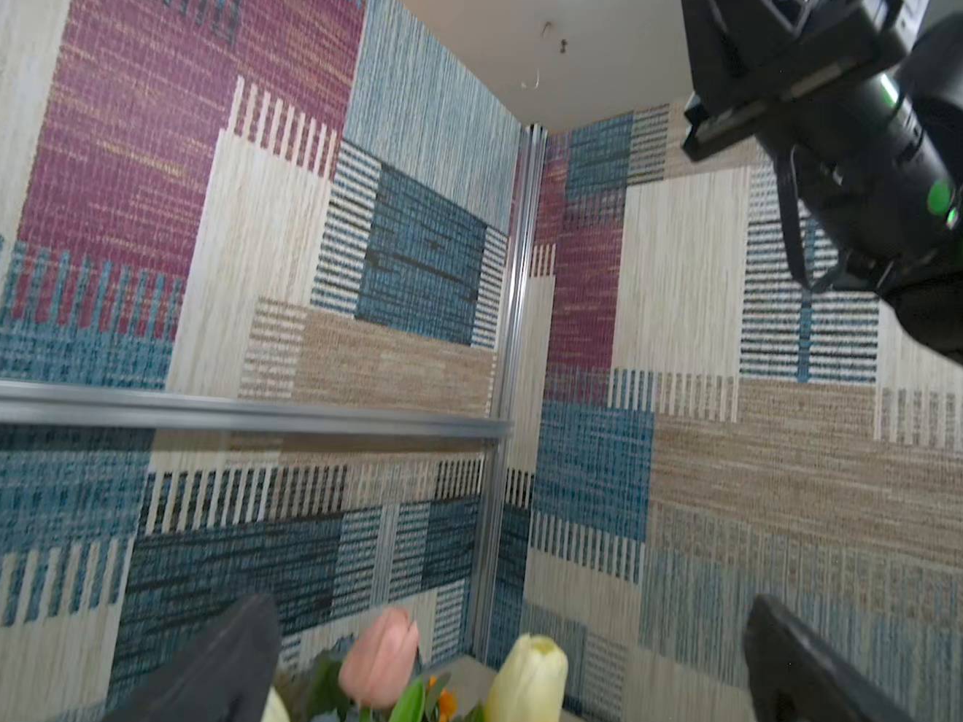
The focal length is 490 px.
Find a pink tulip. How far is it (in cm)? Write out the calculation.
Location: (376, 671)
Edges: (357, 640), (410, 677)
Apparent size = √((410 - 357)² + (677 - 640)²) = 65 px
Real size ≈ 3.2 cm
Distance = focal length × real size / apparent size = 490 × 3.2 / 65 = 24.1 cm
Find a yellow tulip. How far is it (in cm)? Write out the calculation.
Location: (521, 701)
Edges: (489, 689), (562, 702)
Apparent size = √((562 - 489)² + (702 - 689)²) = 74 px
Real size ≈ 3.3 cm
Distance = focal length × real size / apparent size = 490 × 3.3 / 74 = 21.9 cm
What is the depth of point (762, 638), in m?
0.090
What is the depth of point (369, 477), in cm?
73.0
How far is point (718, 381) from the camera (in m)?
0.731
